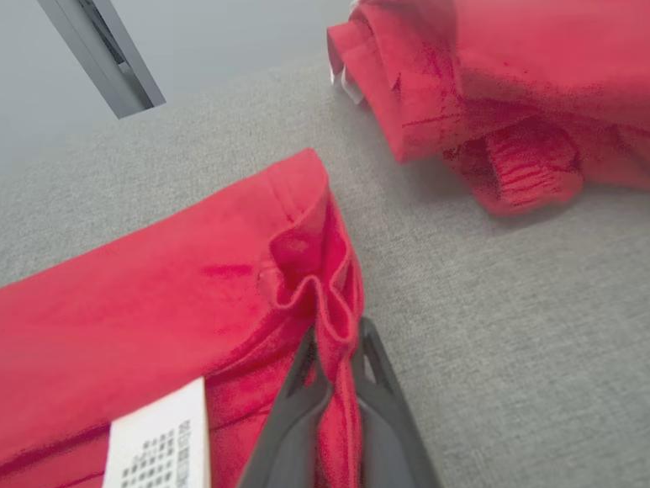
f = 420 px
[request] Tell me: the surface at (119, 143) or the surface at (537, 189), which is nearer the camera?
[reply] The surface at (537, 189) is closer to the camera.
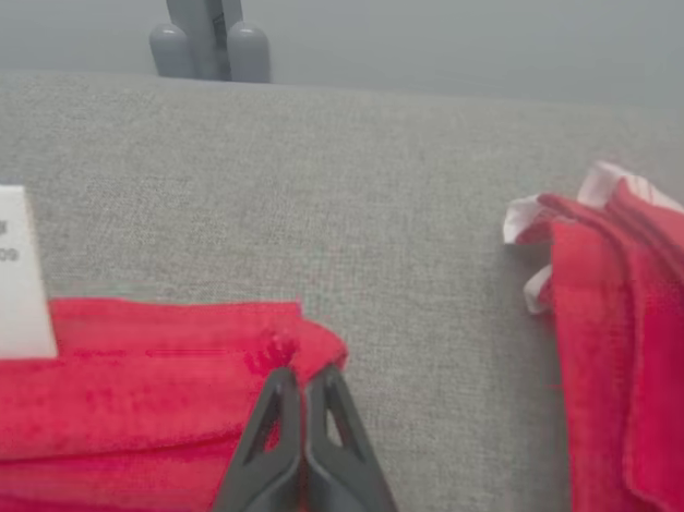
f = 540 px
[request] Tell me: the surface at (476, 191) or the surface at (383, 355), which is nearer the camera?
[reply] The surface at (383, 355) is closer to the camera.
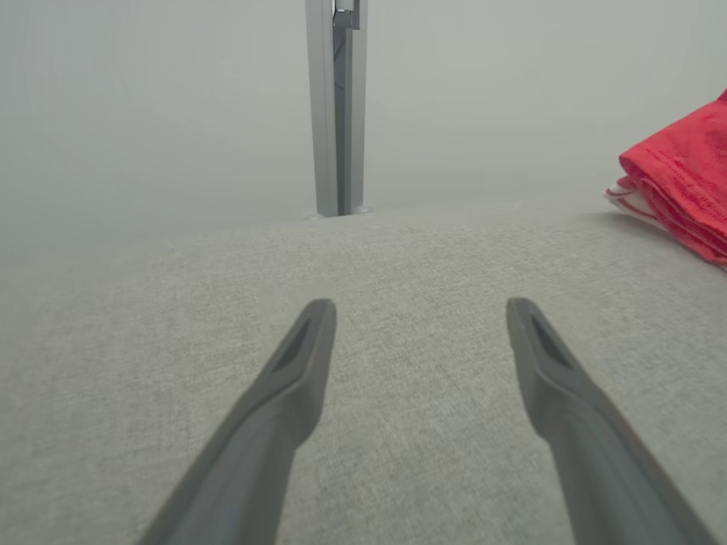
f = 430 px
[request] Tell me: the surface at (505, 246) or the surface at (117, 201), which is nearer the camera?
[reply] The surface at (505, 246) is closer to the camera.
